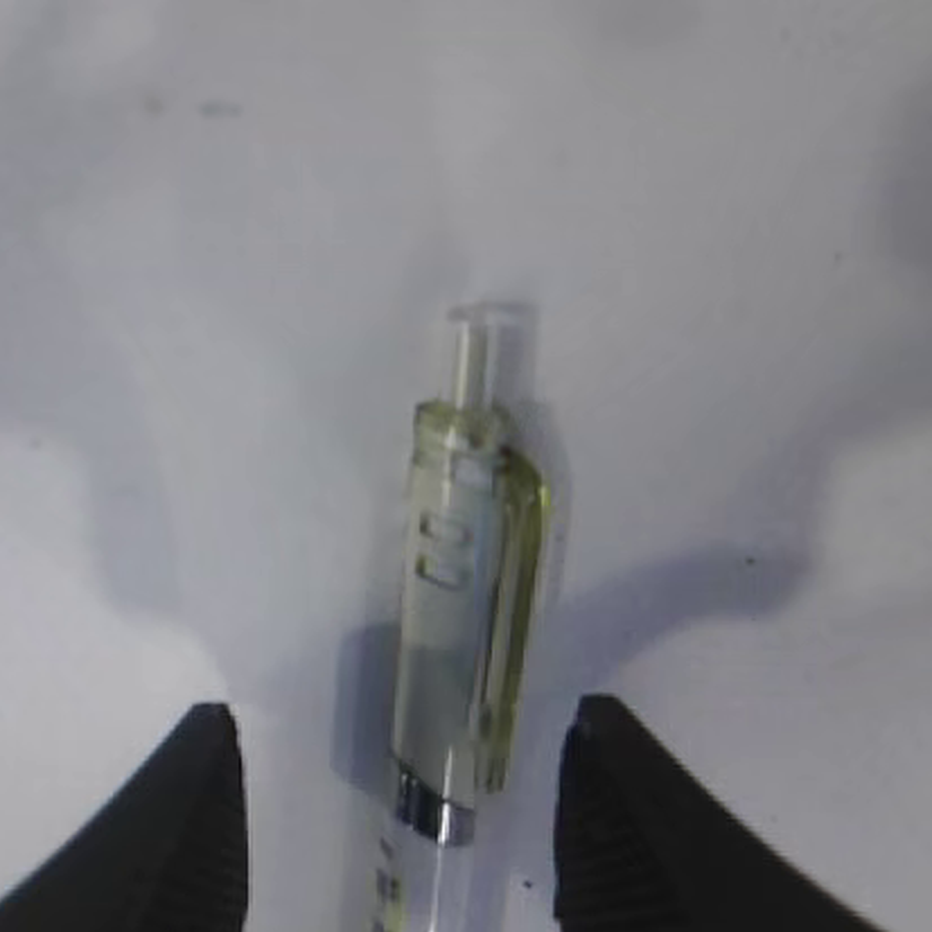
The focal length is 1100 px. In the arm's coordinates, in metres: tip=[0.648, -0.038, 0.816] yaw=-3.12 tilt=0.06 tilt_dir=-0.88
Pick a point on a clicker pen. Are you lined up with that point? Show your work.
Clicker pen: at (452, 748)
Spot straight below the gripper: (397, 690)
Gap right in the picture ≈ 0.006 m
Gap up in the picture ≈ -0.006 m
Picture right, in the arm's axes = (cos(yaw), sin(yaw)) = (cos(-3.12), sin(-3.12)) = (-1.000, -0.022)
Picture up, in the arm's axes = (-sin(yaw), cos(yaw)) = (0.022, -1.000)
Move = gap right · picture right + gap up · picture up = 0.006 · (-1.000, -0.022) + (-0.006) · (0.022, -1.000) = (-0.006, 0.006) m
Target = tip + move = (0.648, -0.038) + (-0.006, 0.006) = (0.642, -0.032) m
Distance to move = √((-0.006)² + 0.006²) = 0.008 m
Lined up (within 0.02 m)? 0.008 < 0.02, so yes
